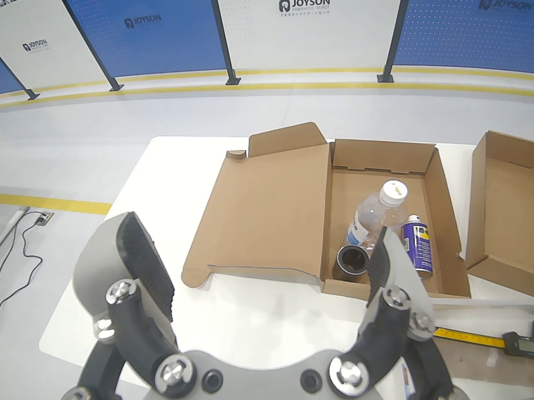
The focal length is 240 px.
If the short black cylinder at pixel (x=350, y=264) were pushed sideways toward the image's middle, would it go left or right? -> Left
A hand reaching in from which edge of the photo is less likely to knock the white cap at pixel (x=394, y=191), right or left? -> Left
